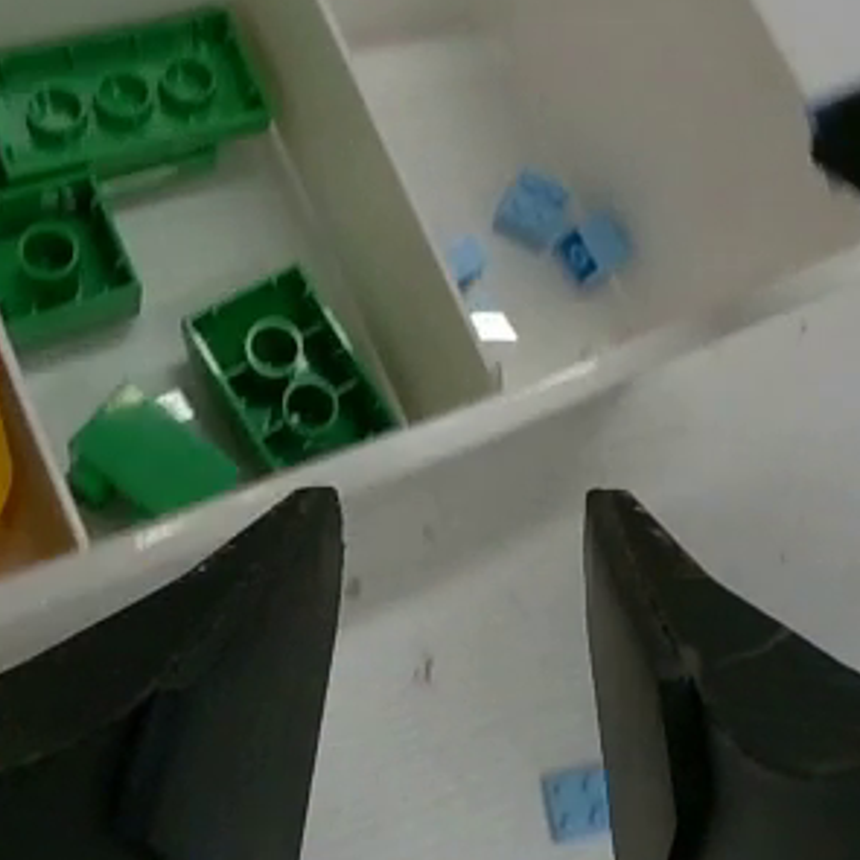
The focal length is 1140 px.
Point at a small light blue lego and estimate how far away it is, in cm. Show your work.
Pixel: (596, 243)
Opposite edges: (566, 269), (624, 230)
Span in pixels = sqrt((624 - 566)^2 + (269 - 230)^2) = 70 px
Actual span ≈ 1.9 cm
Depth = focal length * actual span / span in pixels = 1140 * 1.9 / 70 = 30.9 cm
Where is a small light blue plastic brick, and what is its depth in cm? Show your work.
Pixel: (532, 211)
Opposite edges: (519, 243), (549, 177)
Span in pixels = sqrt((549 - 519)^2 + (243 - 177)^2) = 72 px
Actual span ≈ 2.1 cm
Depth = focal length * actual span / span in pixels = 1140 * 2.1 / 72 = 33.2 cm
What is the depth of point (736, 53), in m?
0.263
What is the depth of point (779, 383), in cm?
33.9
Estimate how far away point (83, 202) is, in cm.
26.4
